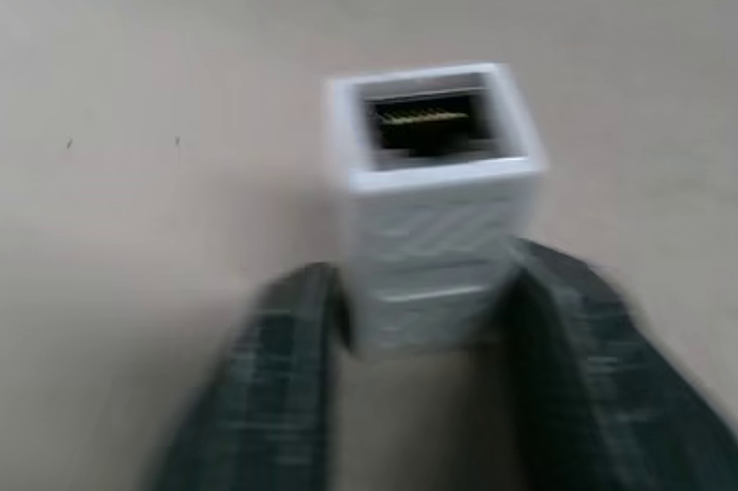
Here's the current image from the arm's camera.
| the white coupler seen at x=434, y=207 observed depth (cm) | 8.5 |
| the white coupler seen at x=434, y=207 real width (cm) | 2.2 |
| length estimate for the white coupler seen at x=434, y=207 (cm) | 3.7 |
